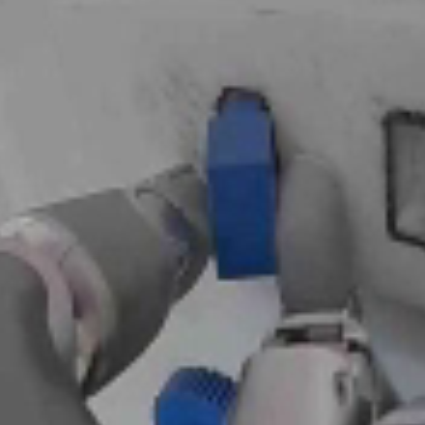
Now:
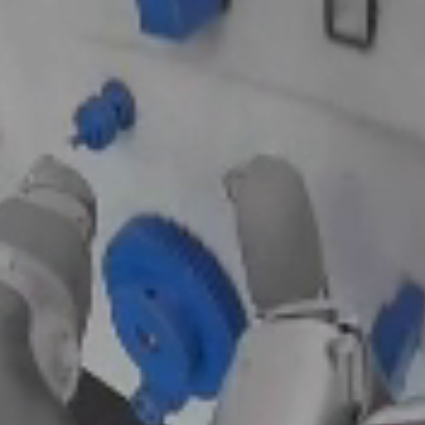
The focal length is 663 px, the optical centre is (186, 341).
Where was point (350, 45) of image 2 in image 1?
[415, 246]
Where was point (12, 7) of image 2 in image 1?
[43, 172]
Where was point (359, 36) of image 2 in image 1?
out of view
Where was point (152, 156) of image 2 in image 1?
[201, 320]
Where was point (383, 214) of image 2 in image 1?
out of view
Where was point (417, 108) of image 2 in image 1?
out of view
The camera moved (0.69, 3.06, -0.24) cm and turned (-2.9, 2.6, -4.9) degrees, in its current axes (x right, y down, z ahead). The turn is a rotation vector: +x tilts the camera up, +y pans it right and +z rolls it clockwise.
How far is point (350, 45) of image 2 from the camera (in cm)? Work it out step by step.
In image 1: (415, 246)
Lens distortion: too large to triangulate
Estimated depth ≈ 12.7 cm
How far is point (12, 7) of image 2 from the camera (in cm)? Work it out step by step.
In image 1: (43, 172)
Lens distortion: too large to triangulate
Estimated depth ≈ 20.3 cm
